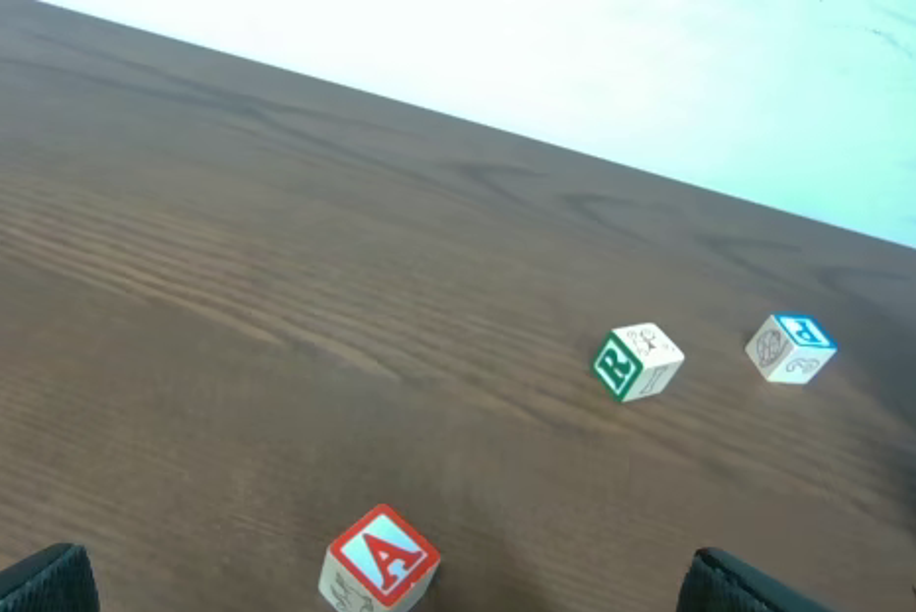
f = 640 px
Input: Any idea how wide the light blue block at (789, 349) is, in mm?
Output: 44 millimetres
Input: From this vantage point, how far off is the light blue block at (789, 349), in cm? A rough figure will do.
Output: 37 centimetres
